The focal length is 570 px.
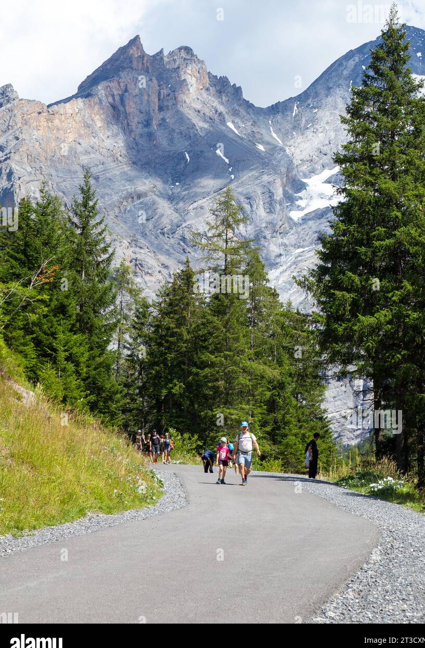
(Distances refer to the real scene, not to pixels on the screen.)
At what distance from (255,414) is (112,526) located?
105ft

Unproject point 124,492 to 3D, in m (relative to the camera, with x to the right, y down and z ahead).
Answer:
(-1.89, 3.61, 12.45)

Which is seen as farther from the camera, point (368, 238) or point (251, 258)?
point (251, 258)

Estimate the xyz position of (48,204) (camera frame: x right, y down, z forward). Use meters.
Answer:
(-10.93, -7.95, 38.19)

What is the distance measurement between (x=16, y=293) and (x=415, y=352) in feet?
64.9

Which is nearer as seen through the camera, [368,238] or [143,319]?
[368,238]

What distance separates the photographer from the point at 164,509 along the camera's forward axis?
12064 millimetres

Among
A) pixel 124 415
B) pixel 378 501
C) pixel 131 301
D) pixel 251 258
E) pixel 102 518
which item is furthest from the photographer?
pixel 131 301

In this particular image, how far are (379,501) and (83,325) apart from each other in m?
30.7

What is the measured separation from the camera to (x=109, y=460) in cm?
1330

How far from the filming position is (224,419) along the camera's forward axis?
39.9 m

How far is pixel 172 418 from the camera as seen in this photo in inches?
1832

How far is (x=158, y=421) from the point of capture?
50.1 metres

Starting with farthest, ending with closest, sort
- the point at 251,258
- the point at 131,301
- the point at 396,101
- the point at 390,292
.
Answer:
1. the point at 131,301
2. the point at 251,258
3. the point at 396,101
4. the point at 390,292

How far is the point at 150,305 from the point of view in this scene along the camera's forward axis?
177 ft

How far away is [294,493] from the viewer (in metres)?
16.2

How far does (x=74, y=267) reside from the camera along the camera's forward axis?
1724 inches

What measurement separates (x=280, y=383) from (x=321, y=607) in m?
41.4

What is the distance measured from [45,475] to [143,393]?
4582 cm

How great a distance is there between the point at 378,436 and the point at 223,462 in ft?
23.6

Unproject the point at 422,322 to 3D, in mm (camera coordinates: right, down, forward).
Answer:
(6648, -33, 18098)

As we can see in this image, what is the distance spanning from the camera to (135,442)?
28861 mm

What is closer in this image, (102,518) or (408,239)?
(102,518)
